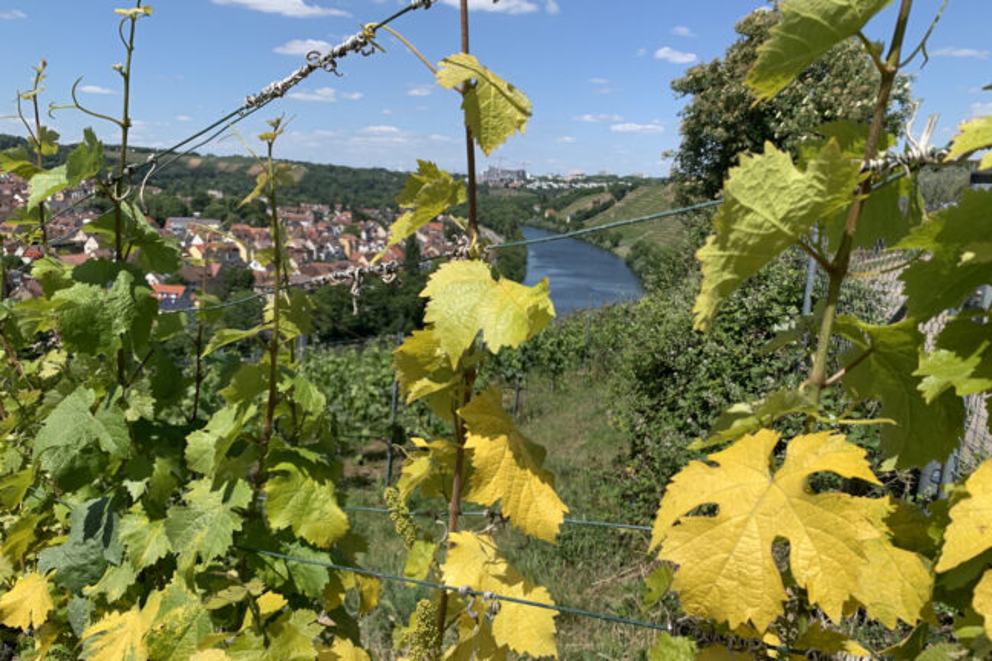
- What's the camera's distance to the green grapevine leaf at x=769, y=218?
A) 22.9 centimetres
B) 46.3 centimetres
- B
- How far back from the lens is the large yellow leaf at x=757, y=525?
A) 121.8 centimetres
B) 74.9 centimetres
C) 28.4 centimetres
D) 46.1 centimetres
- D
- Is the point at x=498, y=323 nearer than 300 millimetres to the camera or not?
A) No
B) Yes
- A
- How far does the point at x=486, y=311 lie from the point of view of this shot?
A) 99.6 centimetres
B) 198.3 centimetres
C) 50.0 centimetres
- C
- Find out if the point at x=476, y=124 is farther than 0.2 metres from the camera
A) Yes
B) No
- A
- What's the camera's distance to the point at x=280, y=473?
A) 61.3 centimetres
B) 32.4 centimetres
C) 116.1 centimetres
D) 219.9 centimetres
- A
